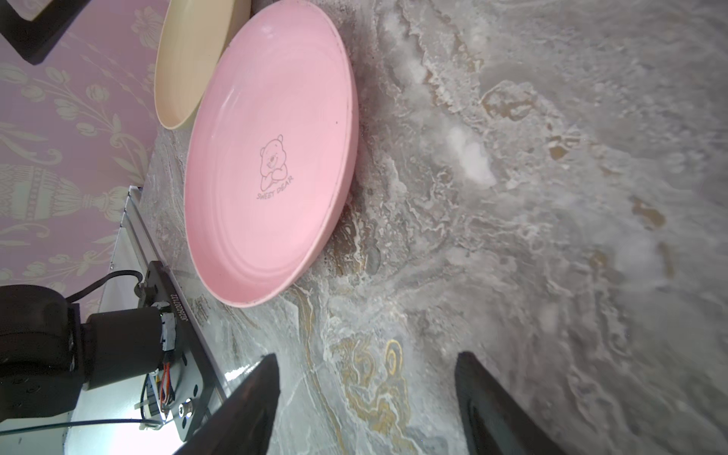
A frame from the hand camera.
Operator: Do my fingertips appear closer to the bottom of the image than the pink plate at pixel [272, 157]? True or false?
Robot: True.
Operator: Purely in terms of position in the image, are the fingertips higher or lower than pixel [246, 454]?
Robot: The fingertips are higher in the image.
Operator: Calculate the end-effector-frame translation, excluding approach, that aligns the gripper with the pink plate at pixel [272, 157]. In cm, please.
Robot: That's 7.6 cm left and 4.0 cm up.
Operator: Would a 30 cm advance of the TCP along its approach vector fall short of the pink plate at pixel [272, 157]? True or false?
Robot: false
